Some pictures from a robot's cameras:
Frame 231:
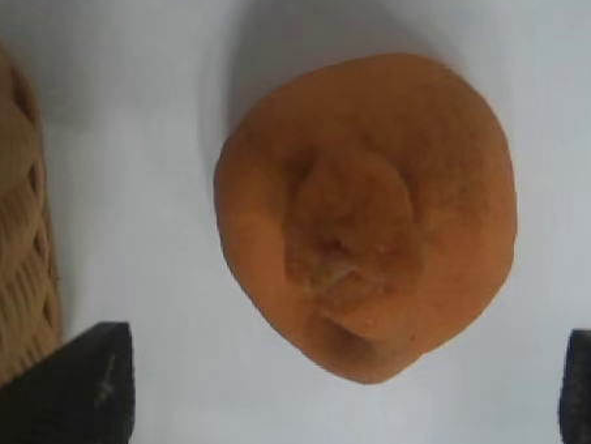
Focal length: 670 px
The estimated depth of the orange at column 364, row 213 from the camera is 13.0 cm.
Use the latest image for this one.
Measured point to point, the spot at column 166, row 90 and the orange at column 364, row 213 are 9.4 cm apart.
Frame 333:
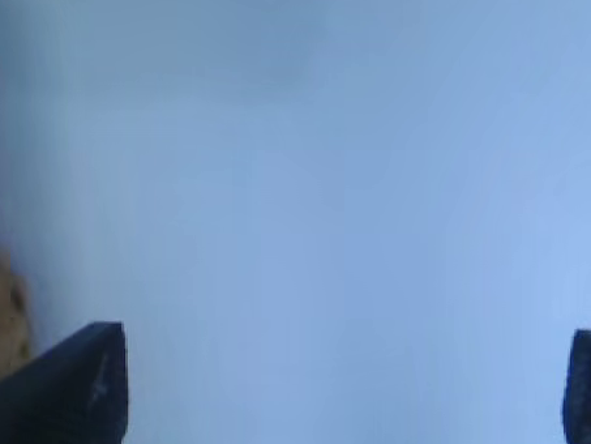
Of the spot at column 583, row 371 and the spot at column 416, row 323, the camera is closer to the spot at column 583, row 371.
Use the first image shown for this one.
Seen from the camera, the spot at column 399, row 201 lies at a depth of 13.1 cm.
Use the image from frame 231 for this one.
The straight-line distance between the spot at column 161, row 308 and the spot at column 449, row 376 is 9.9 cm.
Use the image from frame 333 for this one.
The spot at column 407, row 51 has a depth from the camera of 28.1 cm.
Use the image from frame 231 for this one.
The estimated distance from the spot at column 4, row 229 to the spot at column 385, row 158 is 8.4 cm.
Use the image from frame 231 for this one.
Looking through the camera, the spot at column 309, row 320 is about 16.6 cm away.
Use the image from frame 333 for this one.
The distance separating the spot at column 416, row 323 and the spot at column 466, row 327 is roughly 2.3 cm.
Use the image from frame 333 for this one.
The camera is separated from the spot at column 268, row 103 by 28.9 cm.
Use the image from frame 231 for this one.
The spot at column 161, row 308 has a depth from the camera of 22.6 cm.
